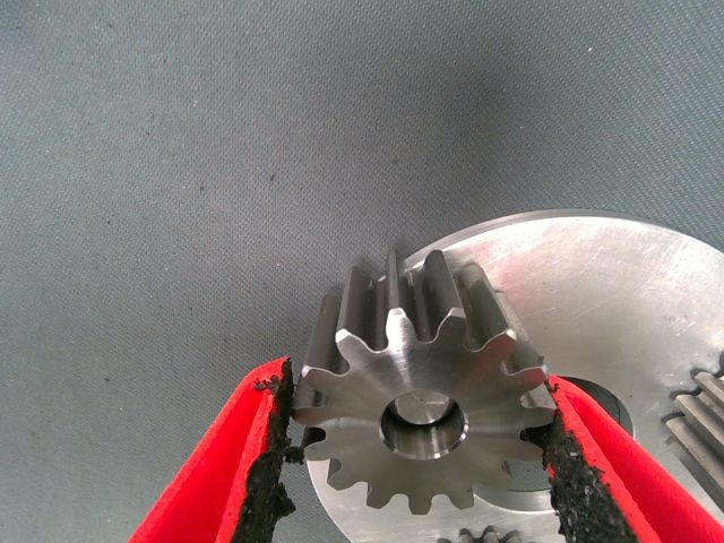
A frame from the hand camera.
**Do you know how wide the gear at (421, 389) is?**
approx. 0.046 m

**Need depth of the gear at (421, 389) from the camera.**
approx. 0.078 m

